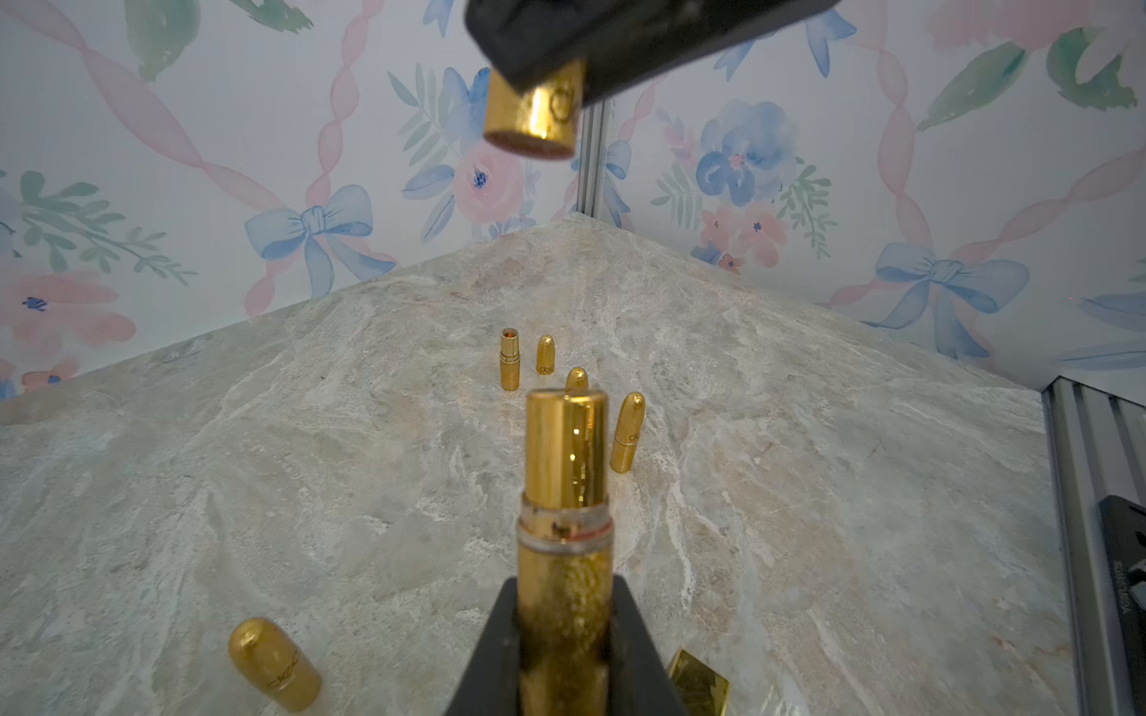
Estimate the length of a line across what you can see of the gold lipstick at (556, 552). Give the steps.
True span ≈ 1.7 cm
Edges: (518, 552), (612, 552)
Span in pixels = 612 - 518 = 94 px
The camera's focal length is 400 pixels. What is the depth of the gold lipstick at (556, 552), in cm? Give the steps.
Depth = focal length · true span / span in pixels = 400 · 1.7 / 94 = 7.2 cm
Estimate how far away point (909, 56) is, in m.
0.453
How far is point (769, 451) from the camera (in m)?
0.361
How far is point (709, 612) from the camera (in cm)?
25.5
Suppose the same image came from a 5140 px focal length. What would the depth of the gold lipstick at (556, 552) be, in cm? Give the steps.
Depth = focal length · true span / span in pixels = 5140 · 1.7 / 94 = 93.0 cm
